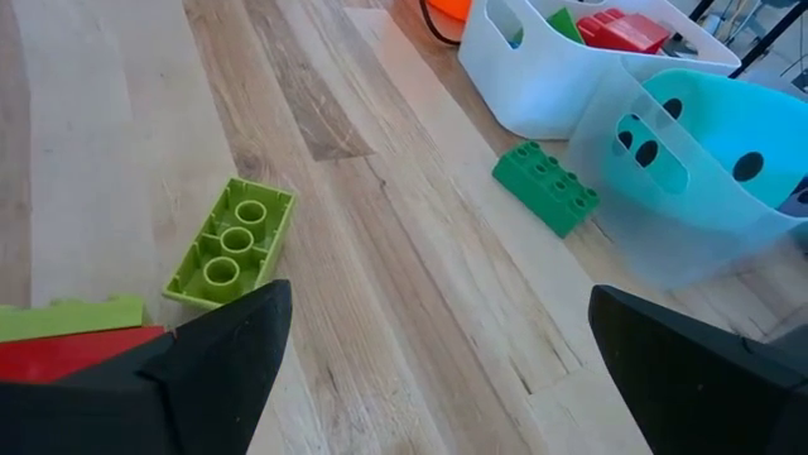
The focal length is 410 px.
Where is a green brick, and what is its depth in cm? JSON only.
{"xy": [548, 188], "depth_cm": 25.8}
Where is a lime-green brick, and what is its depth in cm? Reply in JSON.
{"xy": [71, 316], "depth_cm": 12.8}
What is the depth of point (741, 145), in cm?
22.1
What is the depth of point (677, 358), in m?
0.077
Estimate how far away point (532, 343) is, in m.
0.207
